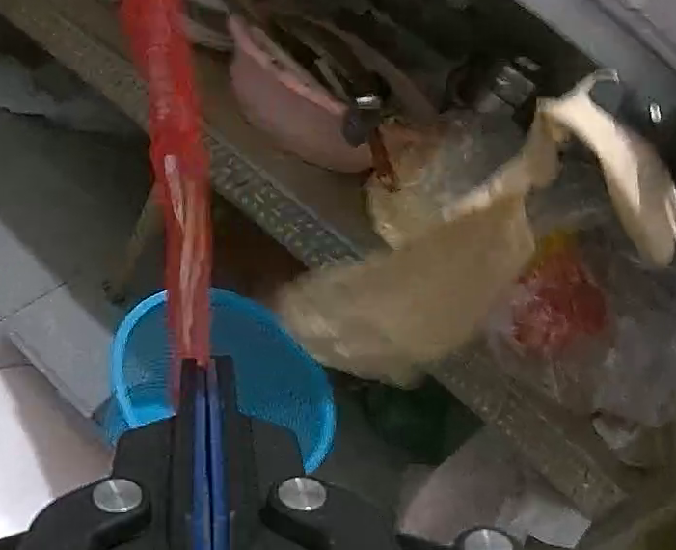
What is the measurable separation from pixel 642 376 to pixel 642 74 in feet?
0.93

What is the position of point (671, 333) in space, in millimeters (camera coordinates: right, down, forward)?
(314, 57, 486)

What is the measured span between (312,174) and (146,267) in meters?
0.31

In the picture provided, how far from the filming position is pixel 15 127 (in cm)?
96.4

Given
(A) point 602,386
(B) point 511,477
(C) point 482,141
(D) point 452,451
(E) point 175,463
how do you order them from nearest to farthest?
1. (E) point 175,463
2. (A) point 602,386
3. (C) point 482,141
4. (B) point 511,477
5. (D) point 452,451

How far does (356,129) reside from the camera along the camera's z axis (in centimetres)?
51.8

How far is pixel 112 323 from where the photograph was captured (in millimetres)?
819

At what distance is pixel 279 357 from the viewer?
70.2 cm

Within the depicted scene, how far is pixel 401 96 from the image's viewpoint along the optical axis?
749 millimetres

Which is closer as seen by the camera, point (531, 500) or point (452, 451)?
point (531, 500)

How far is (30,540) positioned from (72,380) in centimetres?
73.8

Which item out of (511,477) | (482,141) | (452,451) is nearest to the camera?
(482,141)

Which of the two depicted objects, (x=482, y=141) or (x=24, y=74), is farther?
(x=24, y=74)

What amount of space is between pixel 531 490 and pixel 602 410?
0.455ft

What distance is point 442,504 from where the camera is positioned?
0.78 m

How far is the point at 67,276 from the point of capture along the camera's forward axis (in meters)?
0.83

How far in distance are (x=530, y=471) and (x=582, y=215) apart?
365 mm

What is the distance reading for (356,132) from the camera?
1.702 ft

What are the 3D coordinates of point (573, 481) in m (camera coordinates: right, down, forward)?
(0.276, 0.230, 0.608)

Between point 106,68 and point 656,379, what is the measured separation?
698 millimetres

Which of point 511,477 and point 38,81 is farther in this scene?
point 38,81

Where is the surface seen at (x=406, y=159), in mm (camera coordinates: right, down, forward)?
(75, -120, 620)

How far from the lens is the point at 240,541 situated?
2.99 inches
